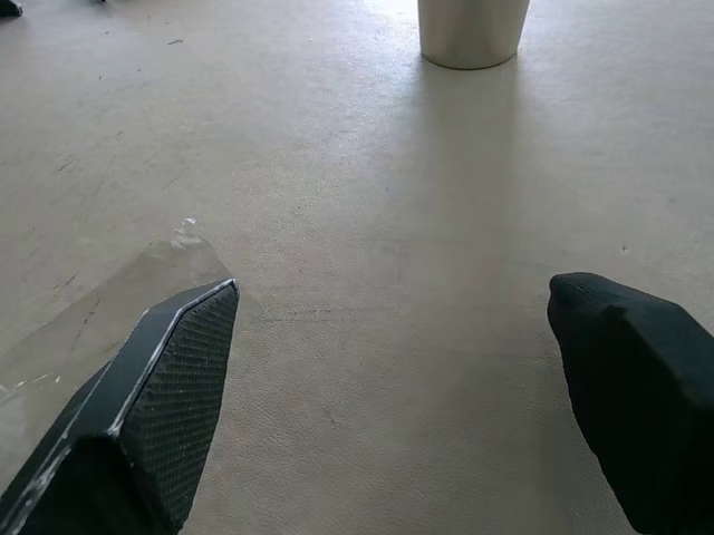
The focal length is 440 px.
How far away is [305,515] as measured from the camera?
0.086 metres

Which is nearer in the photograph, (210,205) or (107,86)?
(210,205)

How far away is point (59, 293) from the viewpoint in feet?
0.436

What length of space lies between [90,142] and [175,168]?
51 mm

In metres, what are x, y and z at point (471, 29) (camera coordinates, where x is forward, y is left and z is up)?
(0.189, -0.052, 0.102)

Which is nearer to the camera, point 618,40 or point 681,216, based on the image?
point 681,216

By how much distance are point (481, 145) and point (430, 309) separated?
0.074 meters

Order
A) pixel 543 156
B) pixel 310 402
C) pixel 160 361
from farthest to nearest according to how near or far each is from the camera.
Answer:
pixel 543 156
pixel 310 402
pixel 160 361

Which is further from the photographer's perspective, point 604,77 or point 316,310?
point 604,77

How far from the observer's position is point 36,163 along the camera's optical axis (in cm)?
18.2

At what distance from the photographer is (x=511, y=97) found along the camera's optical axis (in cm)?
17.5

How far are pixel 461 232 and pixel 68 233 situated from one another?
0.132 m

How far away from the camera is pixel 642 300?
0.073 meters

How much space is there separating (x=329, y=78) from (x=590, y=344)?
0.170 m

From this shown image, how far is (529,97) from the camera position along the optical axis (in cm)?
17.4

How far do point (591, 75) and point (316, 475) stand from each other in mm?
185

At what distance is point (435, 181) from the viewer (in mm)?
147

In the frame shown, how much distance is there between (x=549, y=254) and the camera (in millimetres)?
121

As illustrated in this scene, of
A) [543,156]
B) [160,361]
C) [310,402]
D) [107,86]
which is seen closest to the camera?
[160,361]

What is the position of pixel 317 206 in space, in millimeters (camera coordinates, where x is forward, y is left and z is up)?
(146, 11, 20)

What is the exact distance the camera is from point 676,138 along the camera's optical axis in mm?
148

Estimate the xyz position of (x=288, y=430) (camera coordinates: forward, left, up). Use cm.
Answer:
(9.8, 1.4, -3.7)

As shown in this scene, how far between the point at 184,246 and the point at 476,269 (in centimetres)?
9.0
